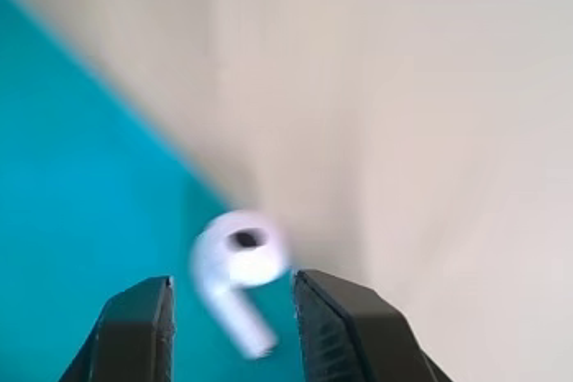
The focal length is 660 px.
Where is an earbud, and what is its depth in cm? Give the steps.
Location: (240, 272)
Endpoints: (228, 333), (249, 211)
Apparent size = √((249 - 228)² + (333 - 211)²) = 124 px
True size ≈ 2.8 cm
Depth = focal length × true size / apparent size = 660 × 2.8 / 124 = 14.9 cm
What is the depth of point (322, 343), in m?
0.083
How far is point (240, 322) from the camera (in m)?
0.143
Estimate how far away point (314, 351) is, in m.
0.088
